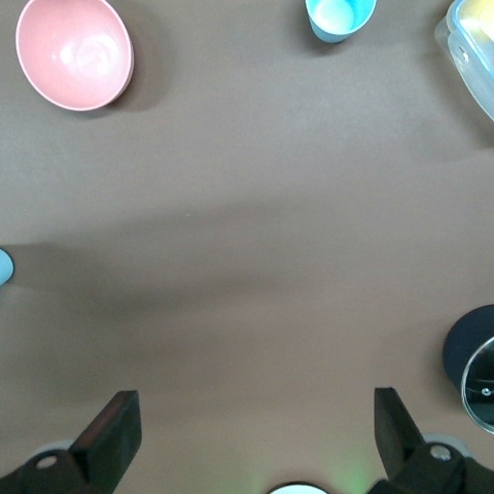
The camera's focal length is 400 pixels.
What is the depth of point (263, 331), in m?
0.608
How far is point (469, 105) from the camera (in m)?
0.522
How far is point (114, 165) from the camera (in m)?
0.546
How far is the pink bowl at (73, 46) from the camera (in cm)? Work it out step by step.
Physical size ≈ 13.5 cm
Opposite edges: (18, 55), (133, 55)
Size in the image = 133 − 18 = 115 px
Depth = focal length × physical size / size in the image = 400 × 13.5 / 115 = 47.0 cm
